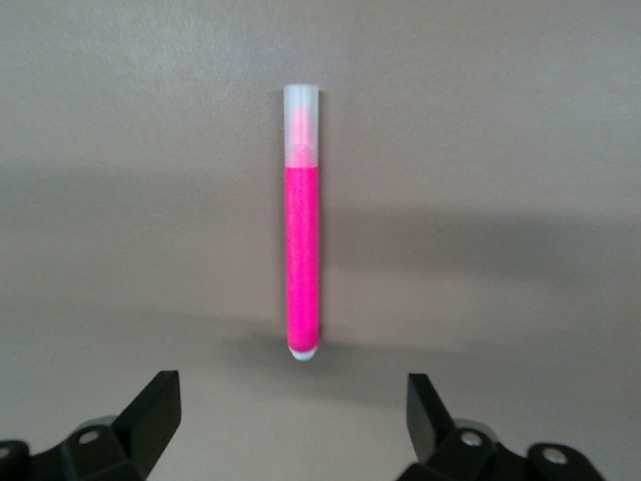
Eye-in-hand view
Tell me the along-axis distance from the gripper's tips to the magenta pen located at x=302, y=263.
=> 1.8 centimeters ahead.
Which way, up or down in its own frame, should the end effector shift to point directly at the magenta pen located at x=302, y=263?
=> You'd move up.
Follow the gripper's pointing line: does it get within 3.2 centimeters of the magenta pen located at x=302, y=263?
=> No.
